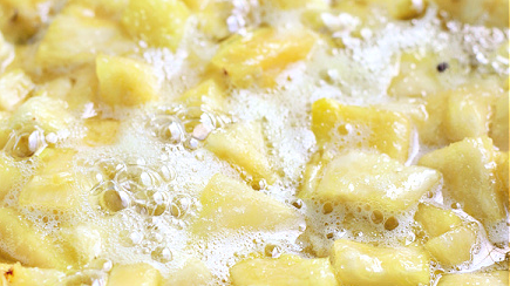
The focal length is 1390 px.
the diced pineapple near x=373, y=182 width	1.7 cm
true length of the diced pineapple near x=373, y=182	3.4 cm
